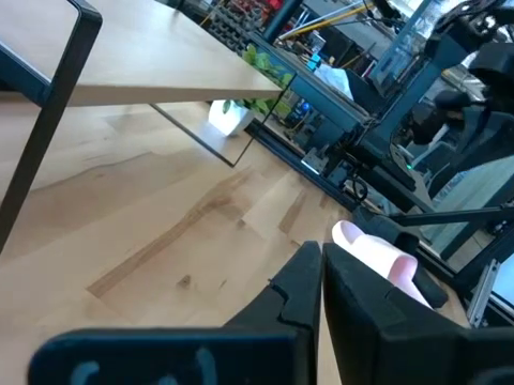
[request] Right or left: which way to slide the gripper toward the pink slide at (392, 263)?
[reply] right
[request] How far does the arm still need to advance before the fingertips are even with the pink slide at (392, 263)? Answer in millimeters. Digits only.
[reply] 338
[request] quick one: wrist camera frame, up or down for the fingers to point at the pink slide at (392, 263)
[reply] down
